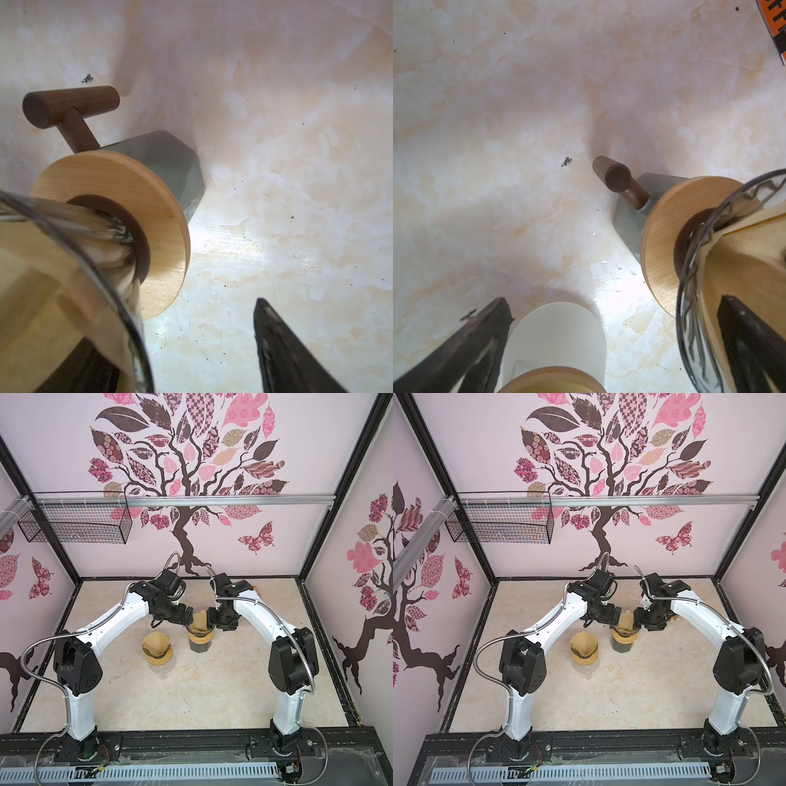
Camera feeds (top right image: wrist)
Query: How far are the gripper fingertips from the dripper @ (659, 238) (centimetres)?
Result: 6.3
